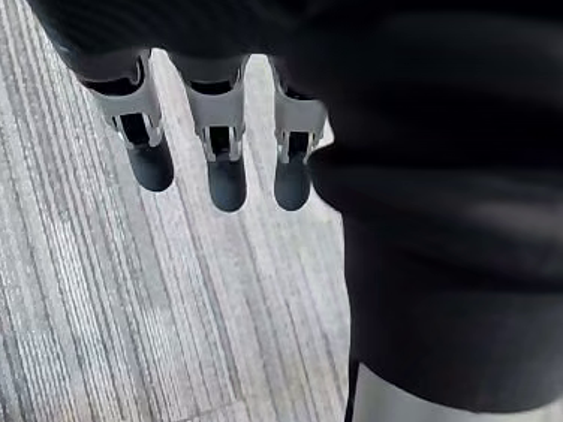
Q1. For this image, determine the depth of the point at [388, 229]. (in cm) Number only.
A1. 6.2

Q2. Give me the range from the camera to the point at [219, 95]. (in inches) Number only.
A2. 5.4

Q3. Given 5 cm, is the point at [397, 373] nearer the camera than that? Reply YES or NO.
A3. NO

